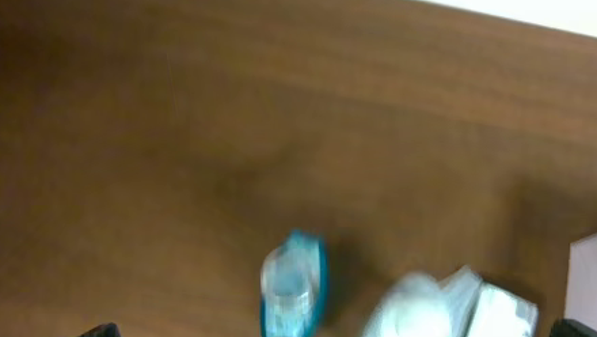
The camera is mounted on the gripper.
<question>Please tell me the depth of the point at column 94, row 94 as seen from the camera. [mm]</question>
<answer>About 493mm from the camera.</answer>
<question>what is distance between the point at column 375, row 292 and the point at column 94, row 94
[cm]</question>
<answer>It's about 35.8cm.</answer>
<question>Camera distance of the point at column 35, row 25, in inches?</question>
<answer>I'd say 20.9in.</answer>
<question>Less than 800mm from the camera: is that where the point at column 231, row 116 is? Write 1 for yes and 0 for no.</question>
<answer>1</answer>
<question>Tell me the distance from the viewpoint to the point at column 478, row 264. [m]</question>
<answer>The camera is 0.406m from the point at column 478, row 264.</answer>
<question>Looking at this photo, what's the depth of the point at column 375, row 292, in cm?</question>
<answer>Around 40.1cm.</answer>
